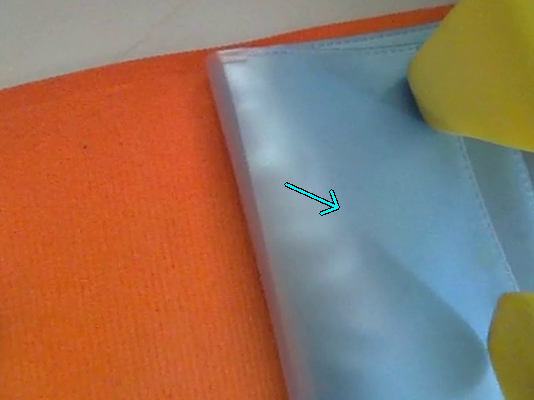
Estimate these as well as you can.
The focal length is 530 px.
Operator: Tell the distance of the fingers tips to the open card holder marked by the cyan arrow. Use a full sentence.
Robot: The distance separating the open card holder marked by the cyan arrow from the fingertips is 3.1 centimetres.
